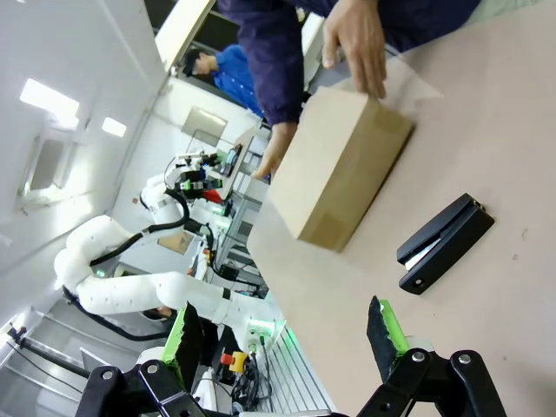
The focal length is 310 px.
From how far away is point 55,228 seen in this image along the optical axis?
10.468 feet

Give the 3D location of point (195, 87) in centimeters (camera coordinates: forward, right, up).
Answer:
(585.1, -164.8, 259.6)

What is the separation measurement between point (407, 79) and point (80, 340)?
4407 mm

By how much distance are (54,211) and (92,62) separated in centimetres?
173.3

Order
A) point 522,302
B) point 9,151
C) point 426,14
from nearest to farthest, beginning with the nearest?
point 522,302
point 426,14
point 9,151

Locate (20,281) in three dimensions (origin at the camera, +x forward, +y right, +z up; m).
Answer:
(2.522, -2.754, -0.689)

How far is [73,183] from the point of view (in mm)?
3354

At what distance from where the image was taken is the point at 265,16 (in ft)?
1.879

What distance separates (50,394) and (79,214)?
2535mm

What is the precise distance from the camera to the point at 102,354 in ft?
11.080

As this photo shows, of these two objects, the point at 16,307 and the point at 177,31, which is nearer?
the point at 16,307

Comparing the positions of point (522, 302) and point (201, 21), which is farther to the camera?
point (201, 21)

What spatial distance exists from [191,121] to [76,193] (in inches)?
119.57

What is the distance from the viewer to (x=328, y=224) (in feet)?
1.593

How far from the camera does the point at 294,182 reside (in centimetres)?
57.0

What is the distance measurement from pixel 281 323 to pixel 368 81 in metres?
0.722

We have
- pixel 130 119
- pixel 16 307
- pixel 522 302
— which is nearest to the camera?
pixel 522 302

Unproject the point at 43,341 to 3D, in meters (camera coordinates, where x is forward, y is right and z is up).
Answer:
(2.890, -2.869, -1.535)

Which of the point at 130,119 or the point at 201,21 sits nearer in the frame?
the point at 130,119

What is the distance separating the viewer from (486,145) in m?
0.297

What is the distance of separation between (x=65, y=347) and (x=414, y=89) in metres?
4.291

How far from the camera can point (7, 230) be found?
6.733 ft

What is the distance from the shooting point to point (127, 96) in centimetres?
404.8
